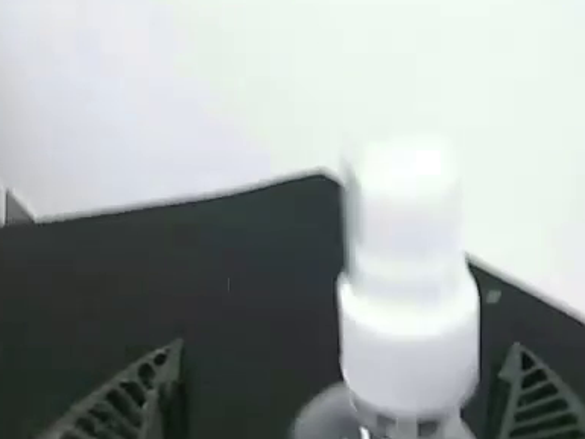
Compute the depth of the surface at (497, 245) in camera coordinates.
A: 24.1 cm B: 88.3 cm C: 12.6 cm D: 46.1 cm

D

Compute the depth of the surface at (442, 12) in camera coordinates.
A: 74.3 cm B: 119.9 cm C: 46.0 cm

C

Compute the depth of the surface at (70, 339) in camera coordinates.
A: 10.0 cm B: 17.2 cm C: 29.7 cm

C

